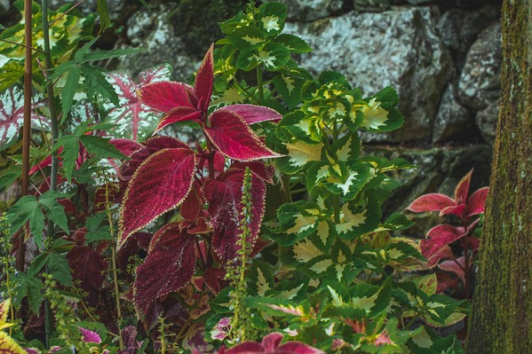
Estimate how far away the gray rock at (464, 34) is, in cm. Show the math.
Edges: (498, 7), (455, 63)
True span ≈ 22.5 cm
Apparent span = √((498 - 455)² + (63 - 7)²) = 71 px
Focal length ≈ 720 px
Distance = focal length × true span / apparent span = 720 × 22.5 / 71 = 228.2 cm
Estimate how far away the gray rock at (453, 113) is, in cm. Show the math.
Edges: (452, 84), (434, 143)
True span ≈ 19.9 cm
Apparent span = √((452 - 434)² + (143 - 84)²) = 62 px
Distance = focal length × true span / apparent span = 720 × 19.9 / 62 = 231.1 cm
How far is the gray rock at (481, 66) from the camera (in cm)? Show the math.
Edges: (484, 28), (481, 109)
True span ≈ 25.2 cm
Apparent span = √((484 - 481)² + (109 - 28)²) = 81 px
Distance = focal length × true span / apparent span = 720 × 25.2 / 81 = 224.0 cm
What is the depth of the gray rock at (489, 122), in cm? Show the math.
Edges: (496, 99), (489, 144)
True span ≈ 14.1 cm
Apparent span = √((496 - 489)² + (144 - 99)²) = 46 px
Distance = focal length × true span / apparent span = 720 × 14.1 / 46 = 220.7 cm
